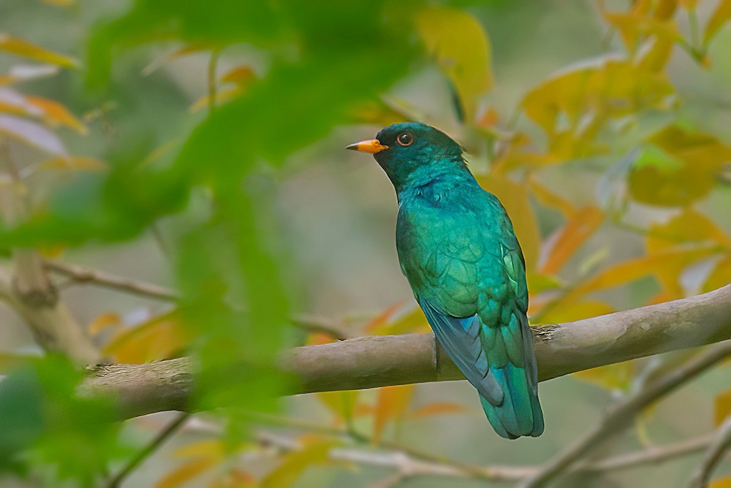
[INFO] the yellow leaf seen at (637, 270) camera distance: 0.631 meters
